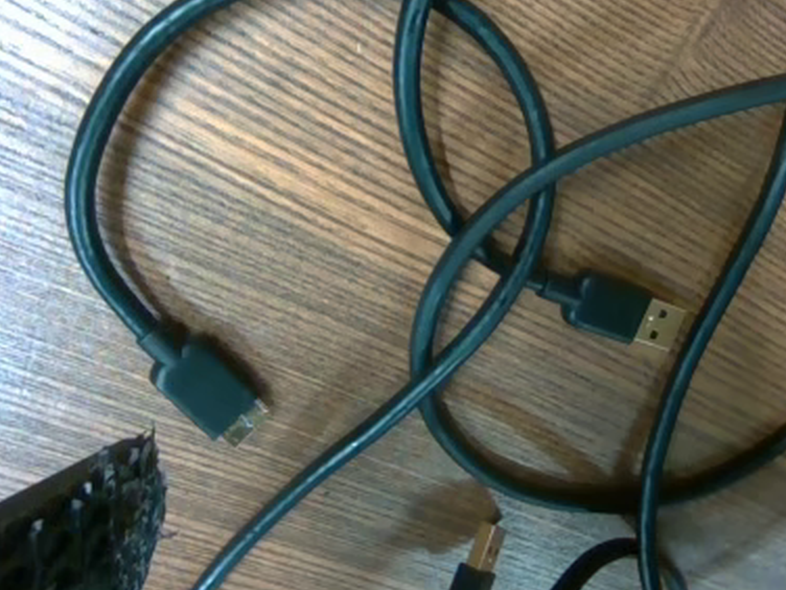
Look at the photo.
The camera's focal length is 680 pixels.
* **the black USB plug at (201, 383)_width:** 1.5 centimetres.
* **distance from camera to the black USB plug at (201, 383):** 15.5 centimetres.
